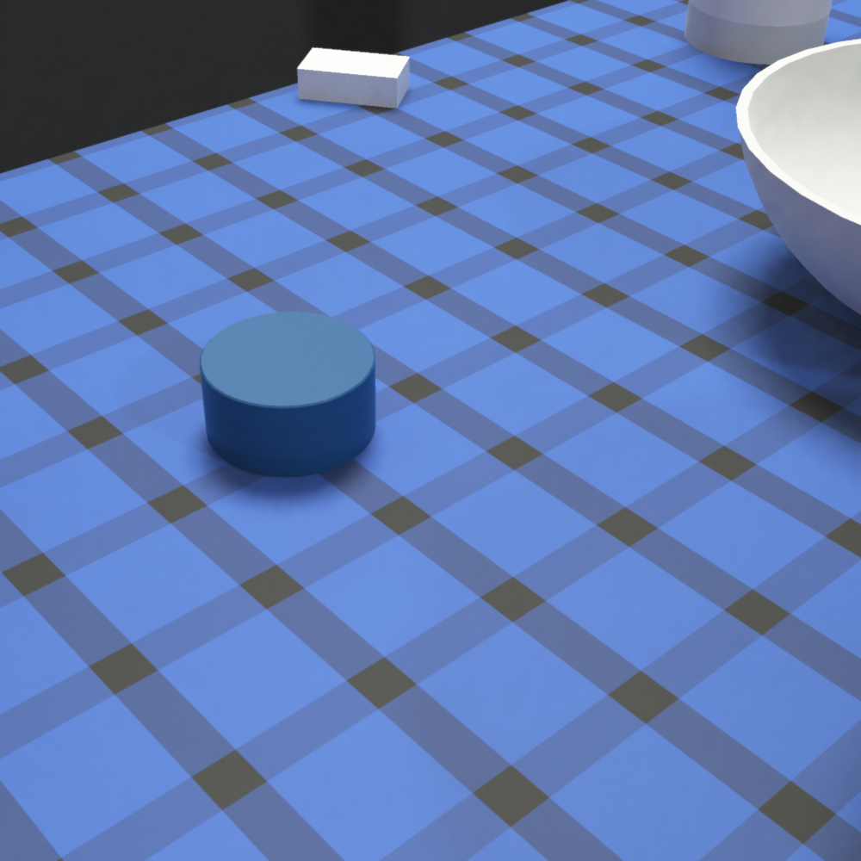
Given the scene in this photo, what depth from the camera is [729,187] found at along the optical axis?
436 mm

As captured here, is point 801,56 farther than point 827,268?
Yes

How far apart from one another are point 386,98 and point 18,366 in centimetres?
19.2

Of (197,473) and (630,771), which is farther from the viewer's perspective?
(197,473)

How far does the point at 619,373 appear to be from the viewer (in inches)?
13.69

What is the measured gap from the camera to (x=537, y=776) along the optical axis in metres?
0.242

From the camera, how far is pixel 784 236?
348mm

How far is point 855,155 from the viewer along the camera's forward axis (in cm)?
40.9

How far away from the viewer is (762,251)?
1.317 feet

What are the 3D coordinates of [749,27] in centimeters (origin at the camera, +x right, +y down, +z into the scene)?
(12.2, -15.4, 51.6)

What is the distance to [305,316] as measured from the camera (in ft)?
1.080

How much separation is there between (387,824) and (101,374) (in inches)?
6.18

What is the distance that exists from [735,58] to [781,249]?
0.152 m

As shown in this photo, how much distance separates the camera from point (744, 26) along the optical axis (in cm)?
51.7

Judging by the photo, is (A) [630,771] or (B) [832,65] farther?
(B) [832,65]

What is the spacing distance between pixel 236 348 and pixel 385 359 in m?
0.048

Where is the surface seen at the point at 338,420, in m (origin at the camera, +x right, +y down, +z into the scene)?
(-0.021, -0.002, 0.306)
